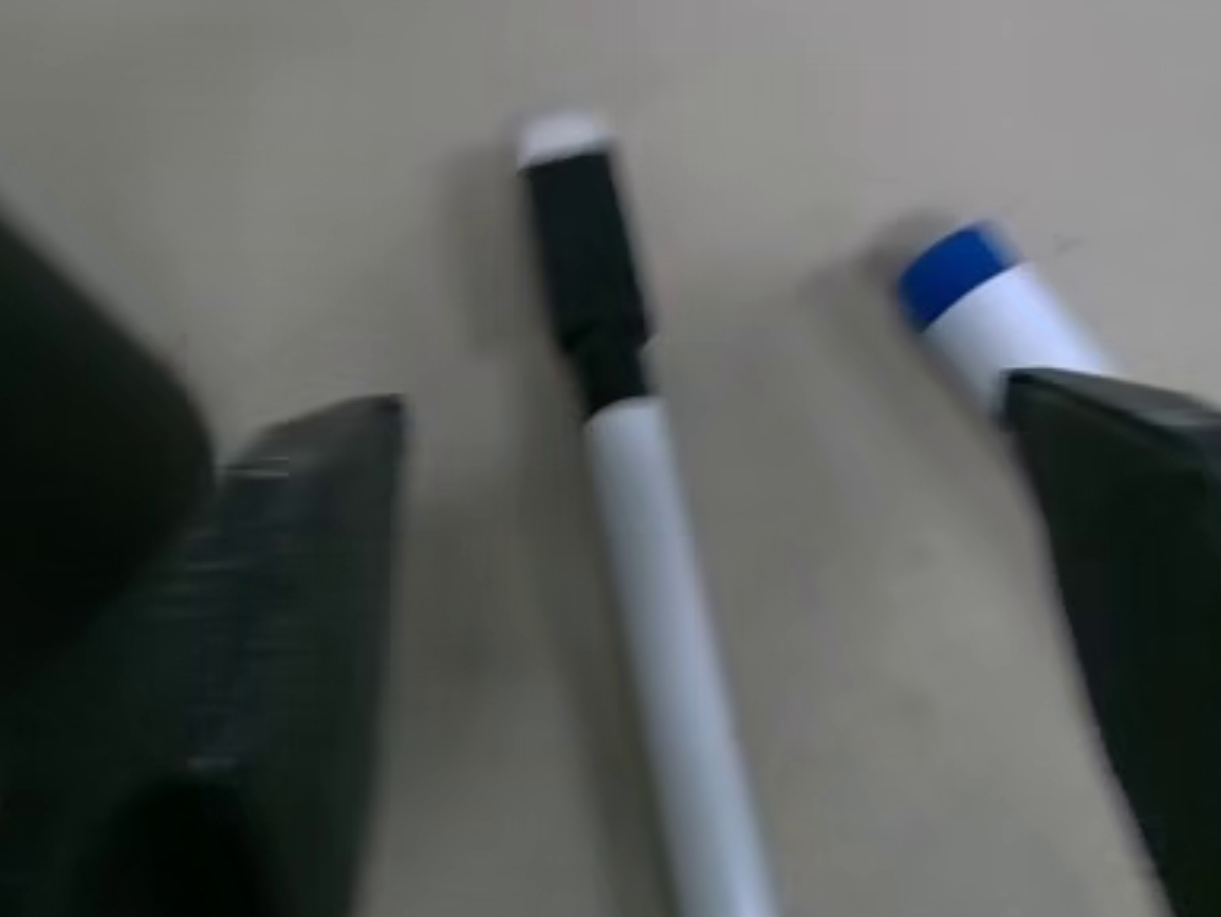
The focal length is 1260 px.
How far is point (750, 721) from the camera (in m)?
0.14
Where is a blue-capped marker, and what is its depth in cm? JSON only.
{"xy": [984, 312], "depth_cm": 14.2}
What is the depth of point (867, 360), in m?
0.15
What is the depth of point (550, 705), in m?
0.14
